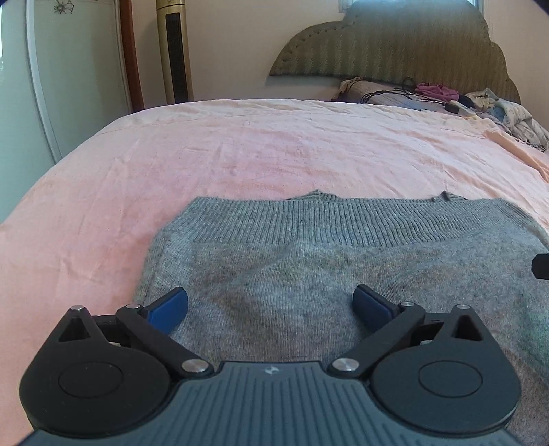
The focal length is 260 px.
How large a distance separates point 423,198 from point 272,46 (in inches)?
46.77

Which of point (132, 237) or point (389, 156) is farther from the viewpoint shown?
point (389, 156)

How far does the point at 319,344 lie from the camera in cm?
11.5

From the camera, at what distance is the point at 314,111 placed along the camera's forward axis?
474 millimetres

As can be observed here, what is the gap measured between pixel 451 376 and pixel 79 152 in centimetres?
54.7

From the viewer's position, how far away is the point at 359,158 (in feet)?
1.018

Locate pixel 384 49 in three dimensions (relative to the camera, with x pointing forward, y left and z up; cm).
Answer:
(102.0, -61.1, 95.1)

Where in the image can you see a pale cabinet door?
(20, 102)

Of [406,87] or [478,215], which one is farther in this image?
[406,87]

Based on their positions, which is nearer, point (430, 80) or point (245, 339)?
point (245, 339)

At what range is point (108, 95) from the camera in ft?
2.967

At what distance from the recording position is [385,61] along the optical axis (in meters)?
1.063

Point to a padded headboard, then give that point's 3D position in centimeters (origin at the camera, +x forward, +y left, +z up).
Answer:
(394, 45), at (99.5, -66.8, 98.5)

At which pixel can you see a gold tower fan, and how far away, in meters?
[175,51], 0.851 meters

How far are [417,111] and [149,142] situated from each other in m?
0.641

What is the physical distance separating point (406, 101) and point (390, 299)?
3.087ft

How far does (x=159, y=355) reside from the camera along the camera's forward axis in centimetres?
6.3

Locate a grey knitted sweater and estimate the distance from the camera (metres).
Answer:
(308,274), 0.150 metres

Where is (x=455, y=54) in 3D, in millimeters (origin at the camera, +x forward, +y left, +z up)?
(971, -1128, 1057)

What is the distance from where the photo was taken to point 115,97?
97.1 cm

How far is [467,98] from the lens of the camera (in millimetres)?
991
